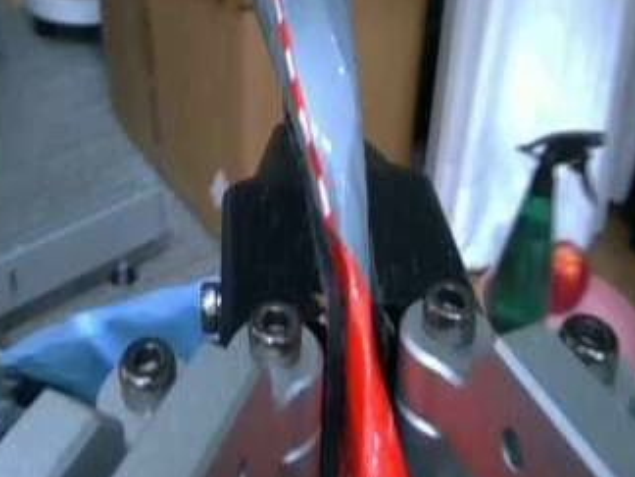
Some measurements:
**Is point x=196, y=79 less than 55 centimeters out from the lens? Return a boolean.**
False

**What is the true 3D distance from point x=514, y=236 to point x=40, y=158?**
Approximately 83.2 centimeters.

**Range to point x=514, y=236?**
It's 83.9 centimeters away.

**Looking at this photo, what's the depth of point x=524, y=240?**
I'd say 82.8 centimeters.

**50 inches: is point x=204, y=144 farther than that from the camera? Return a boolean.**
False

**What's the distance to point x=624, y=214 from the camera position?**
Looks like 110.4 centimeters.

